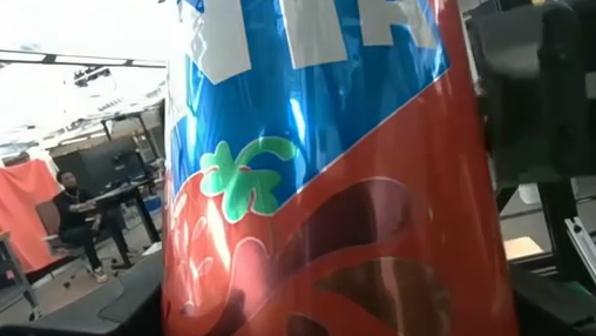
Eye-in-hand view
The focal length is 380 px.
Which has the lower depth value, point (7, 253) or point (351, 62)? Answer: Point (351, 62) is closer.
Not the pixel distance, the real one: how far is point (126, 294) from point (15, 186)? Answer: My estimate is 5375mm.
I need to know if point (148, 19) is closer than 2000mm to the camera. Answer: No.
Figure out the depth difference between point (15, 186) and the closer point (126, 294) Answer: Point (15, 186) is farther by 4253mm.
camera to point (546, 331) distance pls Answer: Somewhere near 65mm.
